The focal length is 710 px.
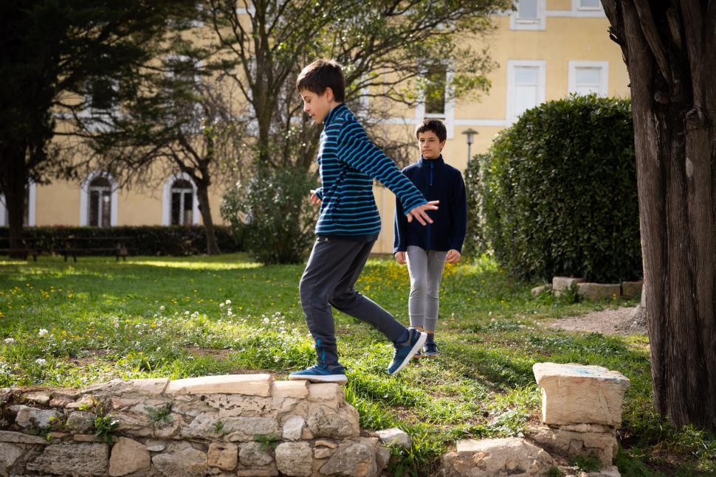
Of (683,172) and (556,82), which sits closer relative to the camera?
(683,172)

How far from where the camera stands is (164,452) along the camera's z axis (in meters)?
4.02

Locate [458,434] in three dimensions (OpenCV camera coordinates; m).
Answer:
(0.59, 1.15, 4.18)

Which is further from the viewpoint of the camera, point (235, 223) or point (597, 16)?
point (597, 16)

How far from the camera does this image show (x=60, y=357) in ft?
17.4

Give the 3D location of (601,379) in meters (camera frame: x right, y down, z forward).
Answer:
(1.40, 0.81, 4.12)

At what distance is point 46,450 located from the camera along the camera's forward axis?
13.3 feet

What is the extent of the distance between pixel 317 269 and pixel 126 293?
647cm

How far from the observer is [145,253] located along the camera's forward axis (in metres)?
25.1

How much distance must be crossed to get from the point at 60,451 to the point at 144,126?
14137 millimetres

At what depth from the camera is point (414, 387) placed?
15.8 feet

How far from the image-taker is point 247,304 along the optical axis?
352 inches

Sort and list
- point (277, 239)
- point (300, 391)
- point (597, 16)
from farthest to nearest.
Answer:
1. point (597, 16)
2. point (277, 239)
3. point (300, 391)

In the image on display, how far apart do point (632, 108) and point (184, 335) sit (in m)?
3.99

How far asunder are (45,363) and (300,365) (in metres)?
1.74

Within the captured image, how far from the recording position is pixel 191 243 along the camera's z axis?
25.5m

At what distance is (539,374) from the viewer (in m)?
4.21

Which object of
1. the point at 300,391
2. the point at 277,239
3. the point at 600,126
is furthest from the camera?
the point at 277,239

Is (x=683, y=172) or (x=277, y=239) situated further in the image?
(x=277, y=239)

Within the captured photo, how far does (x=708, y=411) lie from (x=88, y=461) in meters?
3.68

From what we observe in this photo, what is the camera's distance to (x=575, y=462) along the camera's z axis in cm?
404

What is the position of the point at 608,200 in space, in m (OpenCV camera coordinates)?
(3.22, -0.49, 9.18)

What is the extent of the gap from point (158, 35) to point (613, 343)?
1604 centimetres
